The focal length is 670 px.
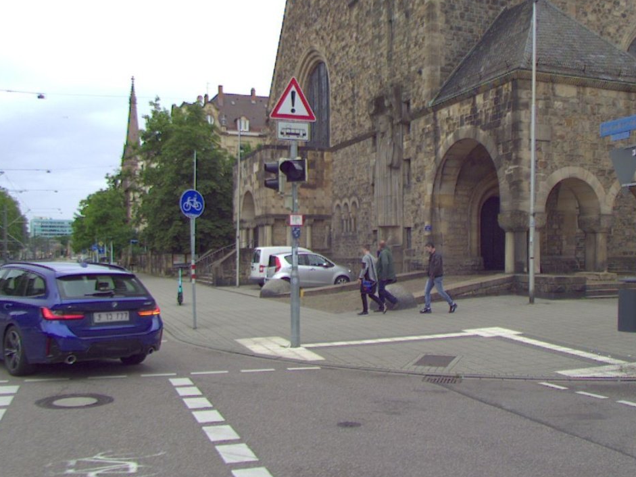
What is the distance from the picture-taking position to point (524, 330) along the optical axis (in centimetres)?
1310

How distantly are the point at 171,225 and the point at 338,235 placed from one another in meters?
16.4

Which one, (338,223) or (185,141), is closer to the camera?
(338,223)

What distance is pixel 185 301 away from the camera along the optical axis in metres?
23.2

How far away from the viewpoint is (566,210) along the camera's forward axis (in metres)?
27.7

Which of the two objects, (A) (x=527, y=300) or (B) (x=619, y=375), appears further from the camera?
(A) (x=527, y=300)

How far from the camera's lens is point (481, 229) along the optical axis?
26.8m

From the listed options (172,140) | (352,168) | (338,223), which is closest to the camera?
(352,168)

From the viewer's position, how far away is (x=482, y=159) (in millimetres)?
25647

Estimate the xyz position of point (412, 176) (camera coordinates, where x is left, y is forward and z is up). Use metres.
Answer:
(-3.81, 26.87, 2.39)

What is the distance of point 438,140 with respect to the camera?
25.0 m

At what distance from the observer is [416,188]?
2657cm

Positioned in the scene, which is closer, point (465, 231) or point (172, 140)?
point (465, 231)

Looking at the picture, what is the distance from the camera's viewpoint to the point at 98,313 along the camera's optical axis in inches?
330

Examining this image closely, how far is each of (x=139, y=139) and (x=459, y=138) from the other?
36.6 m

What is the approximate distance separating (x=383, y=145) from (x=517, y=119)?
8.55m

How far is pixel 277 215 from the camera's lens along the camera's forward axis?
34.1 metres

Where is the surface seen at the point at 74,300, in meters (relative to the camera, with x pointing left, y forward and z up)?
(2.99, 8.35, -0.74)

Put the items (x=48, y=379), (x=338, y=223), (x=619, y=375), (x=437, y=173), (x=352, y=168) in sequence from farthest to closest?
1. (x=338, y=223)
2. (x=352, y=168)
3. (x=437, y=173)
4. (x=619, y=375)
5. (x=48, y=379)

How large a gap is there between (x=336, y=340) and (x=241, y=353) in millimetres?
1974

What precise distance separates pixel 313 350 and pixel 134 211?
134 ft

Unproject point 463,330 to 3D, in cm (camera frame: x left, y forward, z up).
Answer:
(-290, 1324, -176)

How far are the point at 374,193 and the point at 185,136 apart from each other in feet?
72.2
